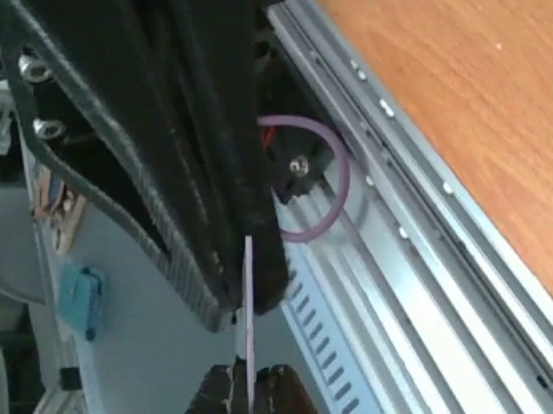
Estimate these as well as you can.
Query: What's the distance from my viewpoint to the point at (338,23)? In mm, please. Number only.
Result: 442
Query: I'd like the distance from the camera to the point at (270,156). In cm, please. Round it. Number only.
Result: 47
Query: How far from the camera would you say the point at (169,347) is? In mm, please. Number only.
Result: 587
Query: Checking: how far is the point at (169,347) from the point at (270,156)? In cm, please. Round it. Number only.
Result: 23
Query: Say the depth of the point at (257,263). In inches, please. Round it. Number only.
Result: 4
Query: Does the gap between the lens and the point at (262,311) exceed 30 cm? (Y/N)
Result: N.
